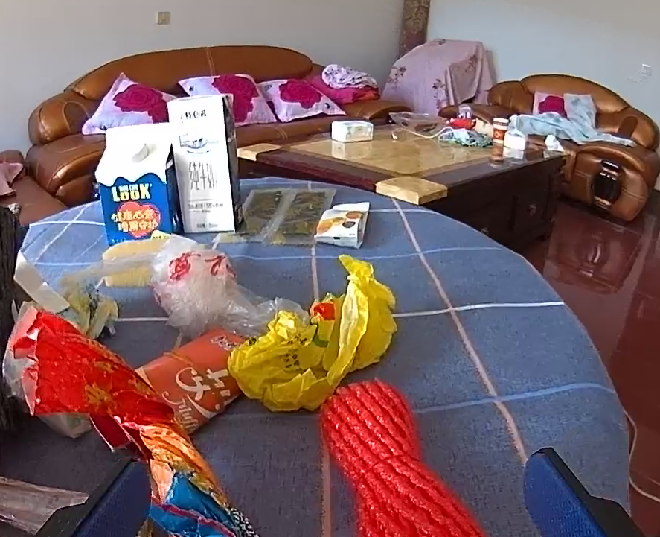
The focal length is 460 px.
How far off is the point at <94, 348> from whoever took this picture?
6.6in
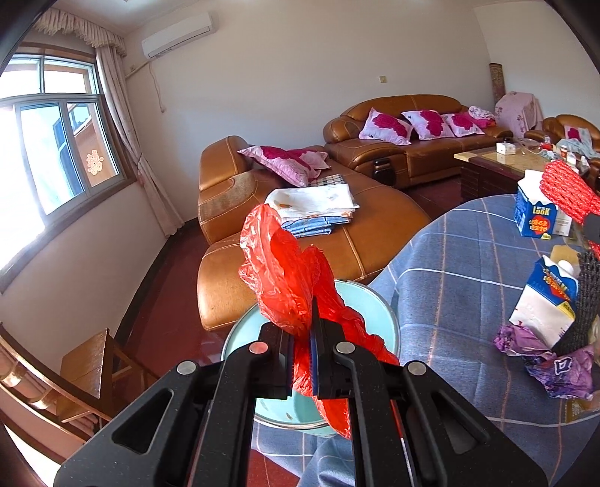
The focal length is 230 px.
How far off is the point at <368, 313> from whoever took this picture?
12.1in
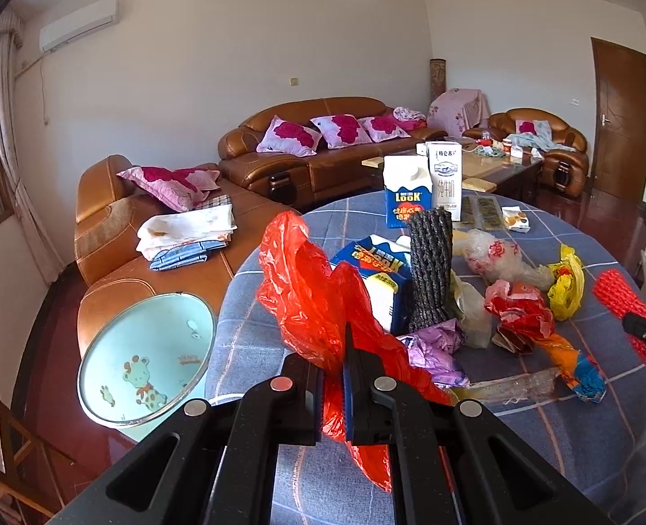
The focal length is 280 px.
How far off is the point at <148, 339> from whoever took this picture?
14.5in
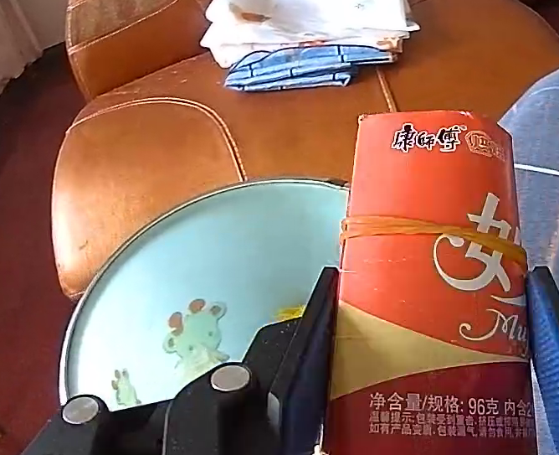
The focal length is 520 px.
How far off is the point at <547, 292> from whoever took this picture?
3.9in
